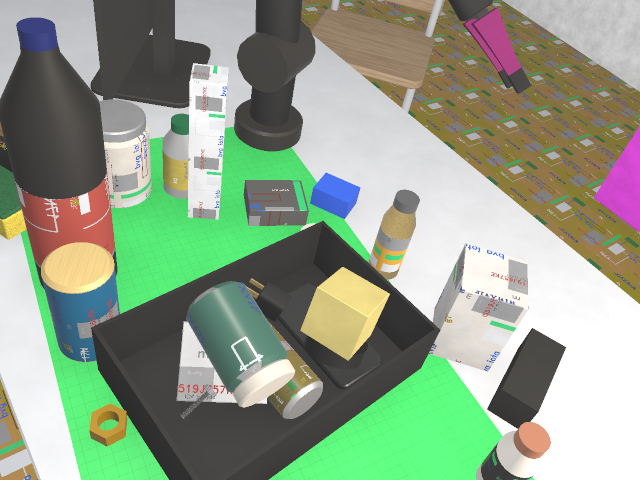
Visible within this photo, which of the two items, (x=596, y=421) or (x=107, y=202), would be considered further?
(x=596, y=421)

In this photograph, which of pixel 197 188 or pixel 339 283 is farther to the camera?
pixel 197 188

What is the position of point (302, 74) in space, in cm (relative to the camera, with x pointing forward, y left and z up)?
(113.8, 3.4, 31.8)

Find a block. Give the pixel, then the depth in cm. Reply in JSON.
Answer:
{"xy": [335, 195], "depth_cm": 84.7}

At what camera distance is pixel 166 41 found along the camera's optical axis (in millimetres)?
994

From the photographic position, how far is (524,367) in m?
0.67

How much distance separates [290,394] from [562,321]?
1.340ft

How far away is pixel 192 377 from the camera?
584 mm

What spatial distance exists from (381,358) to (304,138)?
0.44 metres

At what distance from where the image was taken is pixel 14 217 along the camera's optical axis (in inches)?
28.29

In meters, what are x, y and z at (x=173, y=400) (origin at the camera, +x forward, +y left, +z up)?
(0.613, 0.151, -0.166)

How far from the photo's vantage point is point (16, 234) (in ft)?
2.41

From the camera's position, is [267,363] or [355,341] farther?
[355,341]

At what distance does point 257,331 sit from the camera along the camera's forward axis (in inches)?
21.56

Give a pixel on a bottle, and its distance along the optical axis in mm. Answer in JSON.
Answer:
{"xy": [395, 234], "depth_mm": 732}

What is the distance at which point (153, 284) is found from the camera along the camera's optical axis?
0.72 meters

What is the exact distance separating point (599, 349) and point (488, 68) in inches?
107.30

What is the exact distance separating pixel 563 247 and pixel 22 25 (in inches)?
30.02

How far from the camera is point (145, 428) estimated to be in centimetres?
55.5
